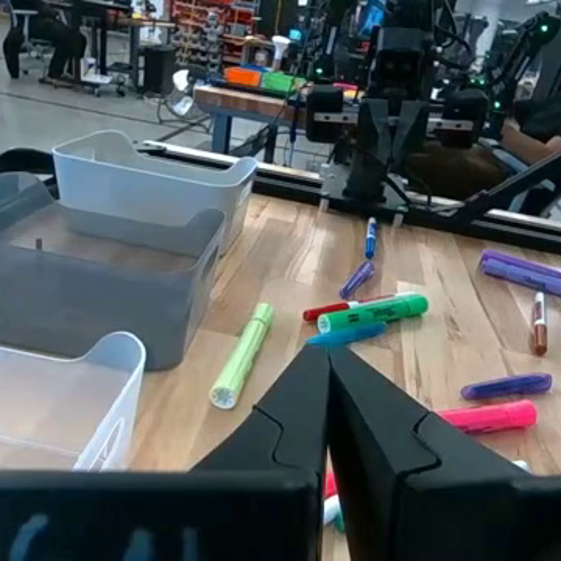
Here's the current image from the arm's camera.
[request] With respect to the orange marker at <538, 337>, does a rightward slide of the gripper in the camera image move it away from it or toward it?
[reply] Toward it
[request] Is the orange marker at <538, 337> closest to the left or right edge of the photo?
[reply] Right
